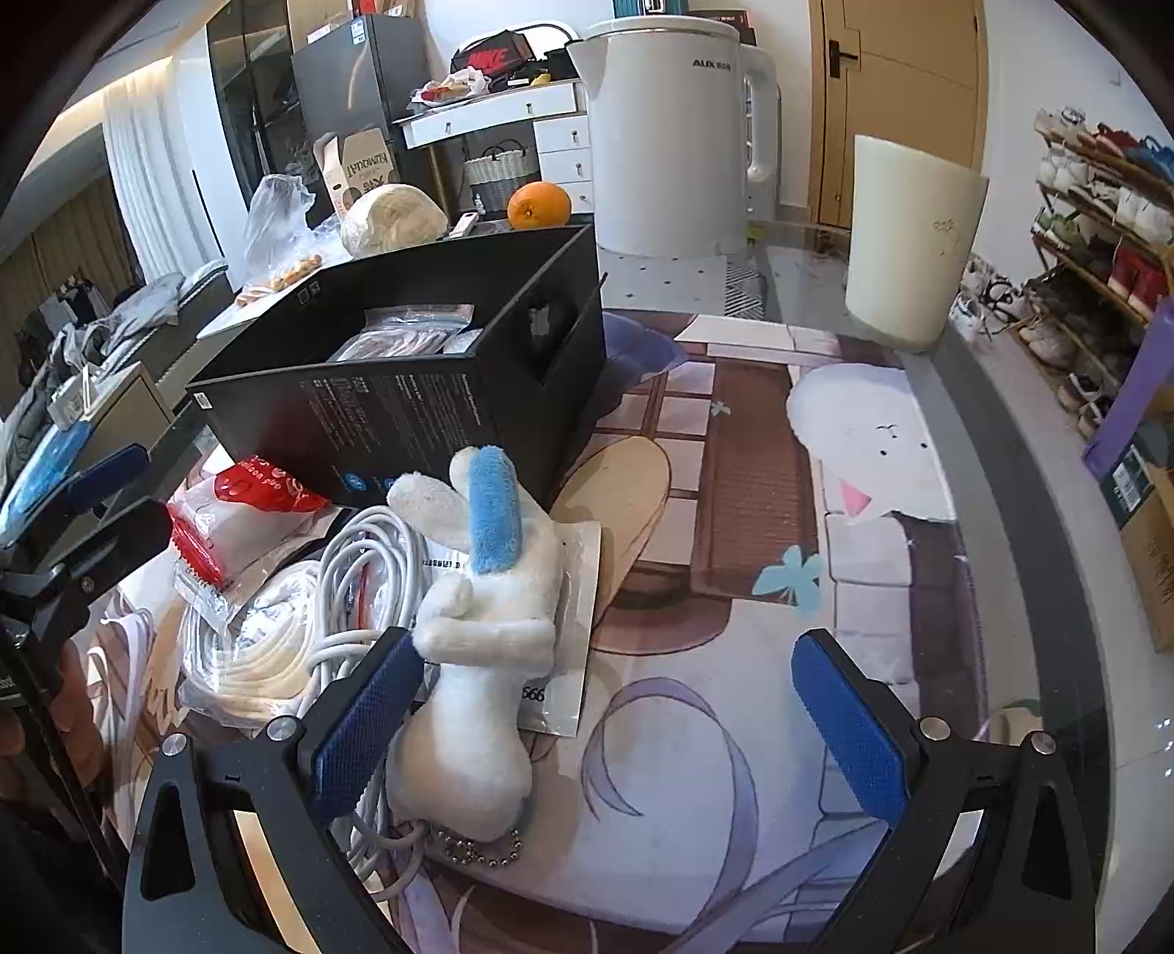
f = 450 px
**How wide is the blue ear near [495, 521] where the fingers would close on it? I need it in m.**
0.012 meters wide.

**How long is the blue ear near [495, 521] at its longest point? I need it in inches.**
It's 1.2 inches long.

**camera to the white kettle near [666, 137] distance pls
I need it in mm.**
That's 257 millimeters.

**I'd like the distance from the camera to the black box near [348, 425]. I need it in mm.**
Estimated at 131 millimeters.

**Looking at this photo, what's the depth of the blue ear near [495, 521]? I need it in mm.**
It's roughly 109 millimeters from the lens.

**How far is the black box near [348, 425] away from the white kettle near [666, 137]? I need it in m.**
Approximately 0.314 meters.

